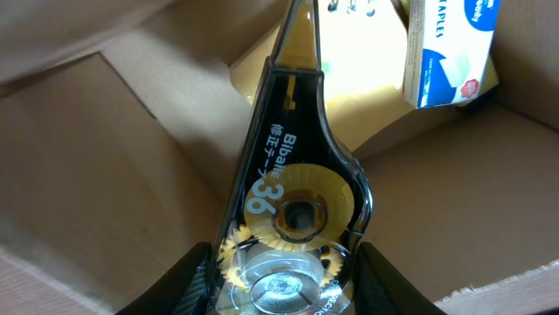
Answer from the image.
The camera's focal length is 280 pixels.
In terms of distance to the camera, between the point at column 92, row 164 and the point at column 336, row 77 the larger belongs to the point at column 336, row 77.
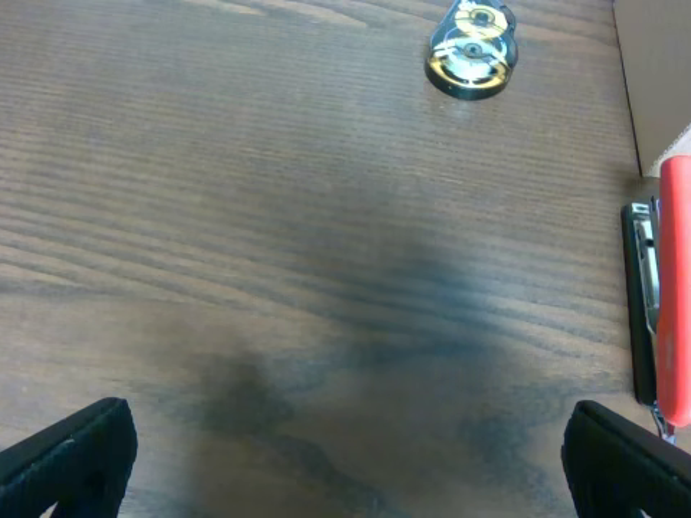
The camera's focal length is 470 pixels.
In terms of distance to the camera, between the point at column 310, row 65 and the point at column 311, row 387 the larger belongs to the point at column 310, row 65.
